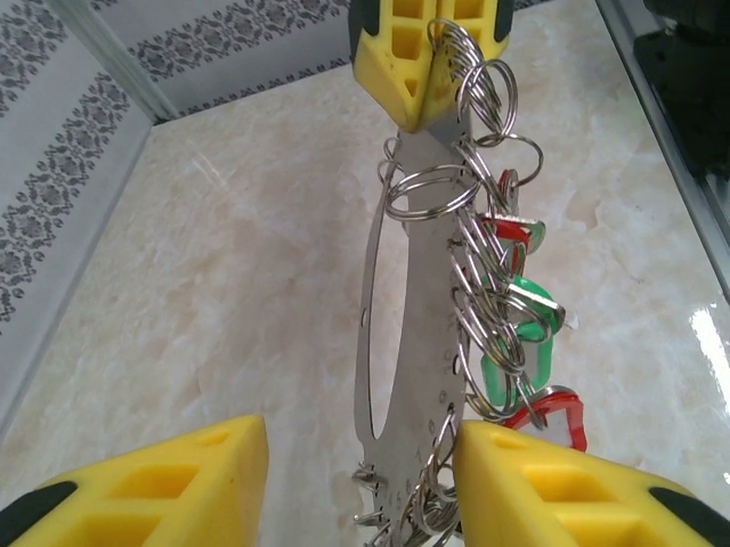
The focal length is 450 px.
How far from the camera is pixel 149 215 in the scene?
0.64 metres

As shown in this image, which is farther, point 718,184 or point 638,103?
point 638,103

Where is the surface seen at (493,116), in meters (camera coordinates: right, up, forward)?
(0.041, 0.048, 0.134)

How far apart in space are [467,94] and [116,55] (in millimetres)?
834

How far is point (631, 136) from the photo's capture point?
1.362ft

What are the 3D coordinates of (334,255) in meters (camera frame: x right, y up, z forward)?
(-0.024, 0.022, 0.469)

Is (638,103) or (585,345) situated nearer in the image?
(585,345)

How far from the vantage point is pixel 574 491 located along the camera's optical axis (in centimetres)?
7.2

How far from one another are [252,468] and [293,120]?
0.62 m

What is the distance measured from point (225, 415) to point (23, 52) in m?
0.61

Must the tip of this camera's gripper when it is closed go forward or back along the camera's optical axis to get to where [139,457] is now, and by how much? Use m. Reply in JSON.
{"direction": "back", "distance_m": 0.021}

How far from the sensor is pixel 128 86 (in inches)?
31.27

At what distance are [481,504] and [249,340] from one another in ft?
1.30

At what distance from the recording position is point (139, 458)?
0.07m

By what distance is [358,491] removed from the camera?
1.089 feet

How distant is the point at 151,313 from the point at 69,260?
229mm

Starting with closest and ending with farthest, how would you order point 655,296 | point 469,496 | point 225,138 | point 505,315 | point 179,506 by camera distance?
point 179,506, point 469,496, point 505,315, point 655,296, point 225,138

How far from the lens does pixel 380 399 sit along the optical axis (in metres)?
0.36

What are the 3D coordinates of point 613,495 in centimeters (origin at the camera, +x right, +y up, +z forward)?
(3.7, -3.1, 6.3)

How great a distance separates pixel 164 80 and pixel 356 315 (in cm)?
65.6

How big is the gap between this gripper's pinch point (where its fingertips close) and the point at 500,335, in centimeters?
4.0

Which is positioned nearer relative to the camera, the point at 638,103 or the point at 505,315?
the point at 505,315

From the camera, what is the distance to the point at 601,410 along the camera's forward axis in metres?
0.30

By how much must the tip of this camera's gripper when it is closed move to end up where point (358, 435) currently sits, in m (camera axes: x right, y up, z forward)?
(0.000, -0.085, 0.243)

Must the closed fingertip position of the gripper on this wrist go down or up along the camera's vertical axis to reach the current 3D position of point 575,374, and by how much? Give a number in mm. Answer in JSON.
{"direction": "down", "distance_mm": 36}

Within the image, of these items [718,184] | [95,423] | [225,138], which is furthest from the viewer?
[225,138]

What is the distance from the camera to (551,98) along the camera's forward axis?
47.9cm
